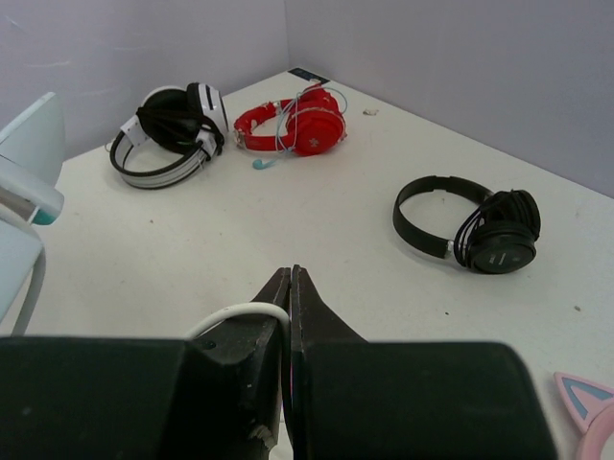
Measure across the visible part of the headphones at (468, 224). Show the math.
Actual span ≈ 15.8 cm
Opposite edges: (393, 209), (537, 238)
Apparent span = √((537 − 393)² + (238 − 209)²) = 147 px
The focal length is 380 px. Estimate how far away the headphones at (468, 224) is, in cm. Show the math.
Distance from the camera = focal length × actual span ÷ apparent span = 380 × 15.8 ÷ 147 = 40.8 cm
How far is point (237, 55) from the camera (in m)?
0.783
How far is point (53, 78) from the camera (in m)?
0.589
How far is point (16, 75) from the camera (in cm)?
55.8
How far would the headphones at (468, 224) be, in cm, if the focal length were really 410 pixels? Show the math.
Distance from the camera = focal length × actual span ÷ apparent span = 410 × 15.8 ÷ 147 = 44.1 cm
